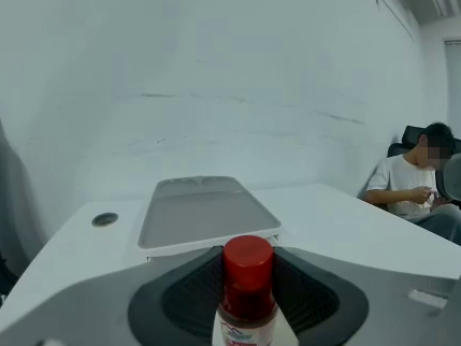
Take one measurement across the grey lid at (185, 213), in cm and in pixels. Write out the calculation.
Physical span ≈ 19.8 cm
Opposite edges: (143, 220), (258, 201)
Span in the image = √((258 − 143)² + (220 − 201)²) = 117 px
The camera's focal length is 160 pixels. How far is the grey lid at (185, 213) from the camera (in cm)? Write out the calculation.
Depth = focal length × physical span ÷ span in the image = 160 × 19.8 ÷ 117 = 27.1 cm
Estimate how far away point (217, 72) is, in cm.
45.3
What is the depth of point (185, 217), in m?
0.235
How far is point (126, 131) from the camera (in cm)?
39.6
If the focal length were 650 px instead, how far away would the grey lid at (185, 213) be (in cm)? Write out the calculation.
Depth = focal length × physical span ÷ span in the image = 650 × 19.8 ÷ 117 = 110.0 cm
